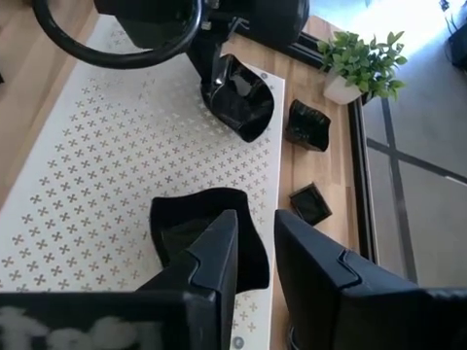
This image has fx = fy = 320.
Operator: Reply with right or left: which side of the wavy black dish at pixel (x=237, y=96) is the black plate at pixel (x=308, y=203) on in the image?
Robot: right
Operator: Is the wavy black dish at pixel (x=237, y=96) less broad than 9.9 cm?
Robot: yep
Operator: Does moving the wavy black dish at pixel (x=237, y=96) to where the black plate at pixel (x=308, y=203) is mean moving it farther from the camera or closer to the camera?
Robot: farther
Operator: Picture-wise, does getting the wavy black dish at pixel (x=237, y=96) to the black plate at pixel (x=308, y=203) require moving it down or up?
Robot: down
